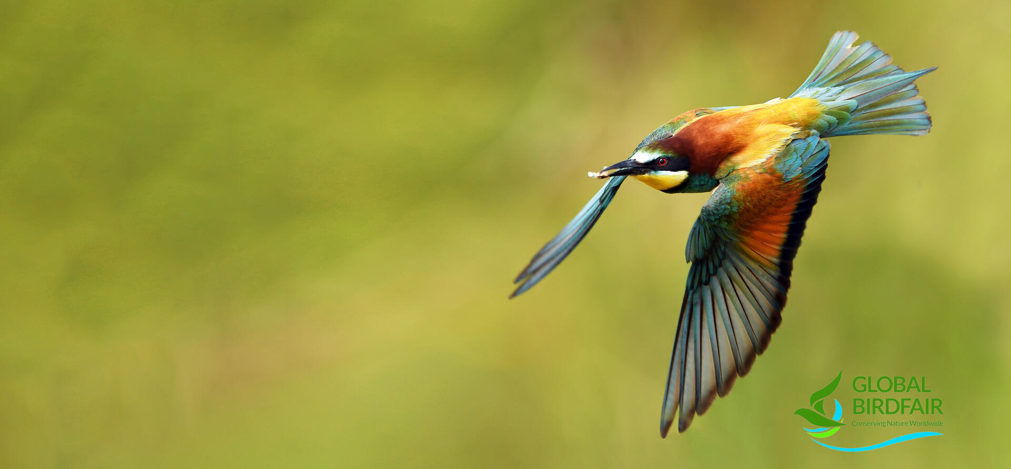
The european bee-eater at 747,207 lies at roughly 27 inches from the camera.
